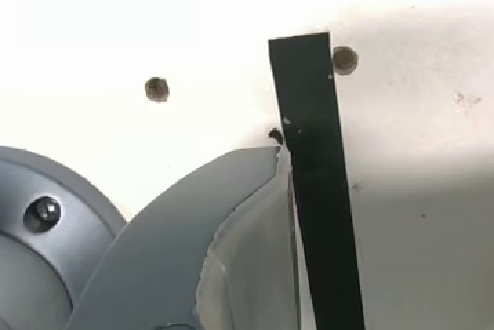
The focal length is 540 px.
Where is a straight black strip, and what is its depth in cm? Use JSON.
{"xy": [301, 57], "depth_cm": 17.7}
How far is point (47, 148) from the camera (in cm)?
19.9
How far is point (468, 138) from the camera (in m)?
0.184
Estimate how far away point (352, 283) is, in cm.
21.4
